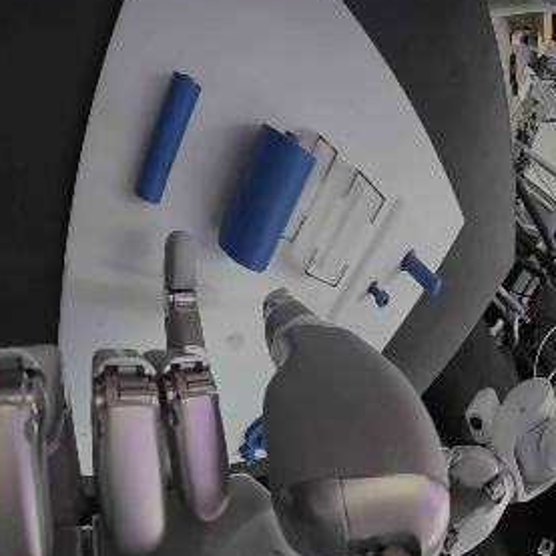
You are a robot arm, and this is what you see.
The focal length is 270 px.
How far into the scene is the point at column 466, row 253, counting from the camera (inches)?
15.3
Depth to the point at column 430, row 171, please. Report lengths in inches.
9.4
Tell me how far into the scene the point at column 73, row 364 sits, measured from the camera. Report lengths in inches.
5.1
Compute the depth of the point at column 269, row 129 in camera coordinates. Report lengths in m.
0.131
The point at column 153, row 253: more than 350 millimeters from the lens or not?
Nope.
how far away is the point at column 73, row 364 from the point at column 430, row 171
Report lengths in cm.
31.8
